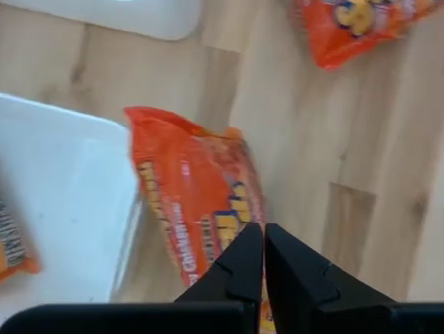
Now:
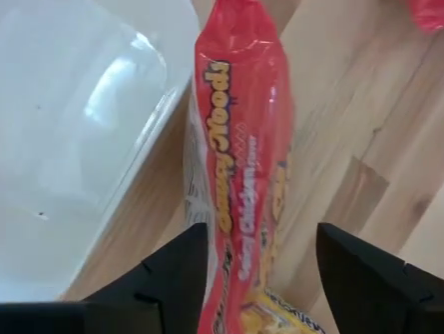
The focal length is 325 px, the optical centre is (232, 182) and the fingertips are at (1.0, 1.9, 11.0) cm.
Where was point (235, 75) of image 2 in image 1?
[157, 166]
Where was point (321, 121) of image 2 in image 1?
[289, 165]
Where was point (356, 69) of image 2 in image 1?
[303, 114]
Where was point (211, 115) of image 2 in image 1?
[148, 197]
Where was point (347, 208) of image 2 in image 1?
[342, 229]
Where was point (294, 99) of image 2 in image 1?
[254, 158]
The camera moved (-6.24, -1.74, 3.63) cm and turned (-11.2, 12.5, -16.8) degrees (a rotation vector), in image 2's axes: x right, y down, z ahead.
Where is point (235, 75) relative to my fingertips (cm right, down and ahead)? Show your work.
Same point in image 1: (157, 166)
Lens distortion: small
Without the rotation = (157, 166) rotated by (11.2, -12.5, 16.8) degrees = (92, 63)
Parallax in x = 92 - 235 = -143 px
Pixels from centre = 92 - 232 = -140 px
Depth = (focal length × move right - pixels from centre × move ahead) / parallax = (325 × (-6.24) - (-140) × 3.63) / (-143) = (-2028 - (-508.2)) / (-143) = -1519.8 / (-143) = 10.6 cm
Right of the camera = (x - centre x) × depth / focal length = (235 - 232) × 10.6 / 325 = 0.1 cm
Down from the camera = (y - centre y) × depth / focal length = (75 - 182) × 10.6 / 325 = -3.5 cm
Offset = (right, down, depth) - fingertips = (0.1, -3.5, 10.6) - (1.0, 1.9, 11.0) = (-0.9, -5.4, -0.4) cm
Is that point where the fingertips would close? no
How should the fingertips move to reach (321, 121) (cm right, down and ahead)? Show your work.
Same point in image 1: (289, 165)
Lens distortion: small
Without the rotation = (289, 165) rotated by (11.2, -12.5, 16.8) degrees = (231, 108)
Parallax in x = 231 - 321 = -90 px
Pixels from centre = 231 - 232 = -1 px
Depth = (focal length × move right - pixels from centre × move ahead) / parallax = (325 × (-6.24) - (-1) × 3.63) / (-90) = (-2028 - (-3.63)) / (-90) = -2024.37 / (-90) = 22.5 cm
Right of the camera = (x - centre x) × depth / focal length = (321 - 232) × 22.5 / 325 = 6.2 cm
Down from the camera = (y - centre y) × depth / focal length = (121 - 182) × 22.5 / 325 = -4.2 cm
Offset = (right, down, depth) - fingertips = (6.2, -4.2, 22.5) - (1.0, 1.9, 11.0) = (5.2, -6.1, 11.5) cm
Is that point where the fingertips would close? no
